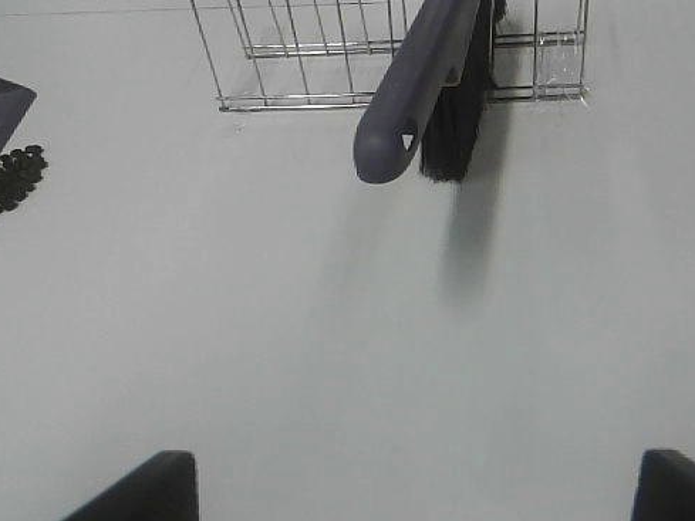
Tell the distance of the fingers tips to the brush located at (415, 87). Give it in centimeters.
around 27.5 centimeters
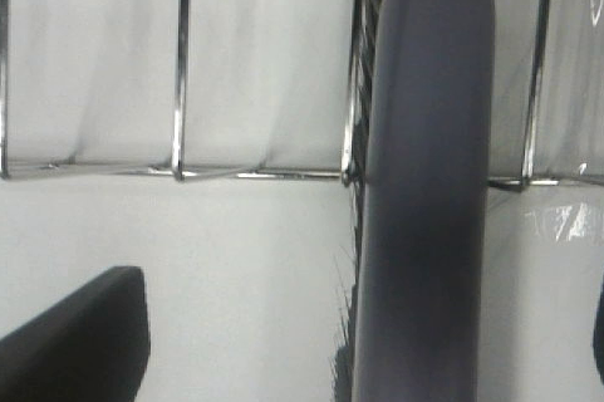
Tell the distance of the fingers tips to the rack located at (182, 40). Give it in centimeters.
around 16.2 centimeters
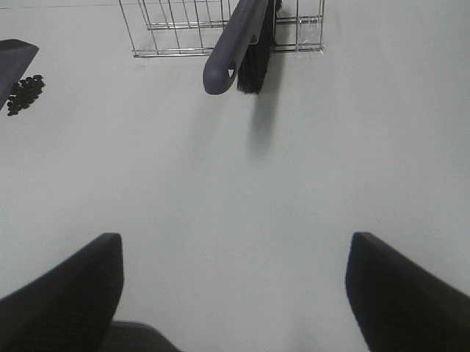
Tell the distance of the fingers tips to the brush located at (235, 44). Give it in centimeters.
around 27.6 centimeters
